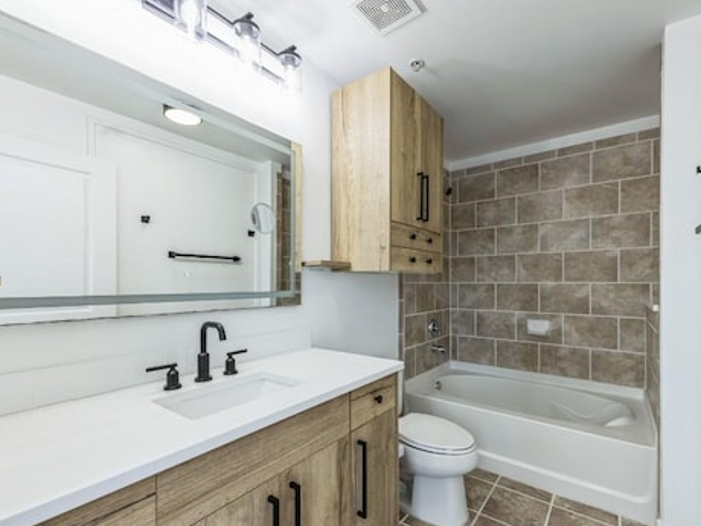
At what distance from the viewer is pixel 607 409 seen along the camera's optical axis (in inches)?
92.2

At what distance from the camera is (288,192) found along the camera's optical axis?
68.2 inches

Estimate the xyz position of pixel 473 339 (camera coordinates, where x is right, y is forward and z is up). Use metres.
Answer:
(1.14, 3.13, -0.71)

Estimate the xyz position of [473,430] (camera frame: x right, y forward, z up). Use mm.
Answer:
(837, 2263, -1135)

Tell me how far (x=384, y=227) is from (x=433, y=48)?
91cm

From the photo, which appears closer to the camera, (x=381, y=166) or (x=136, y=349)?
(x=136, y=349)

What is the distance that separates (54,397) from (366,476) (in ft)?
3.31

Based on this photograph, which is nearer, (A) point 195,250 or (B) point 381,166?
(A) point 195,250

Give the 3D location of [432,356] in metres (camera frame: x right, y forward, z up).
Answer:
(0.71, 2.92, -0.80)

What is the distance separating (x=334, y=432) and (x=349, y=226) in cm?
105

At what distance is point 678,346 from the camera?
4.77ft

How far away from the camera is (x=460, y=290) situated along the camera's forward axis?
127 inches

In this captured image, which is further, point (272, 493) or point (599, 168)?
point (599, 168)

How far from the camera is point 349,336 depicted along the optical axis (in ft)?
6.76

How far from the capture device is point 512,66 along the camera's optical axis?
1.87 metres

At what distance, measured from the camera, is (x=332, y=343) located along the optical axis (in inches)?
76.5

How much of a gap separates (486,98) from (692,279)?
147 centimetres

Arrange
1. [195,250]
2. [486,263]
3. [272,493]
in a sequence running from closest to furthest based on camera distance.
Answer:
[272,493] < [195,250] < [486,263]

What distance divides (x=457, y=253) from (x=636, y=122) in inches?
62.9

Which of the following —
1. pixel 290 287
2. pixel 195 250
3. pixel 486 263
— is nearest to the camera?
pixel 195 250

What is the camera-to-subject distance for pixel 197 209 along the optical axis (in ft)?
4.64

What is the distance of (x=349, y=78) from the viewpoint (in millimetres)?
2006

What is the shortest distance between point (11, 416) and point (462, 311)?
2.98 meters
